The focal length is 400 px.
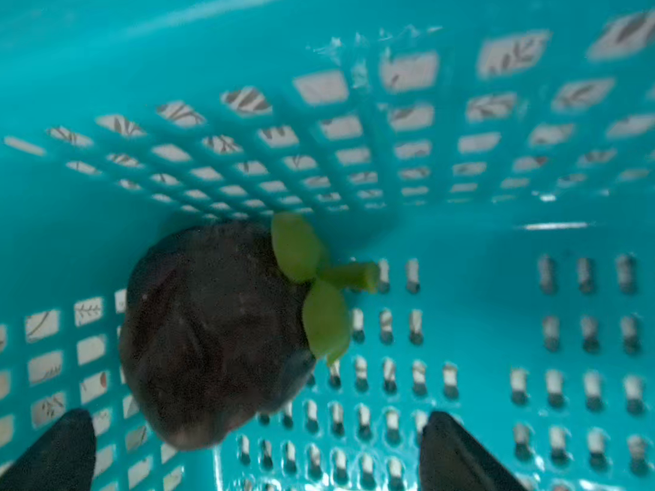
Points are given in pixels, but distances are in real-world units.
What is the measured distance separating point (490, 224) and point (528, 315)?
0.087ft

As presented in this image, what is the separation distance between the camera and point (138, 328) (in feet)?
0.330

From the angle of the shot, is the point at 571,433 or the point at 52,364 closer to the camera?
the point at 52,364

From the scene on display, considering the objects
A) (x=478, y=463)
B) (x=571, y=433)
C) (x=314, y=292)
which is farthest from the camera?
(x=571, y=433)

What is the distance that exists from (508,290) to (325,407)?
0.227 ft

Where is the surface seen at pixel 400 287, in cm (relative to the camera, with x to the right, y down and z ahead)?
(2.2, 1.2, 13.8)

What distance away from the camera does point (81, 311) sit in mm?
112

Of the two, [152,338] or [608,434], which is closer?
[152,338]

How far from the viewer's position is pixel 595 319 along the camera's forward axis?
0.129m

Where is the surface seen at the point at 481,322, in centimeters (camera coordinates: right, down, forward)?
(4.5, 2.1, 13.5)

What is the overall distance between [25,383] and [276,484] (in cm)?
9.5

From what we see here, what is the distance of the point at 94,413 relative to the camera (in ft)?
0.377

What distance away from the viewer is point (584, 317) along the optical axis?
13.0cm

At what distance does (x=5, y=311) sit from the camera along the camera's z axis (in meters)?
0.091

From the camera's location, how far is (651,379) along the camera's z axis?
12.8 cm

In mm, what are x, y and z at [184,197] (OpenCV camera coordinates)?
(-40, -13, 107)

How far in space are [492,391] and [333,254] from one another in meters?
0.060

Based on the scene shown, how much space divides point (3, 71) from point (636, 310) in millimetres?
152

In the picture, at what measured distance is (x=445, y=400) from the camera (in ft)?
0.457

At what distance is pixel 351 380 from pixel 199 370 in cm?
6.2

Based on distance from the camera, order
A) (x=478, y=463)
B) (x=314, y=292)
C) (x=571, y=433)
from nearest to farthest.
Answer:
(x=478, y=463), (x=314, y=292), (x=571, y=433)

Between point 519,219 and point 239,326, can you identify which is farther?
point 519,219

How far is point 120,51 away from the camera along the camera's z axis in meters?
0.043
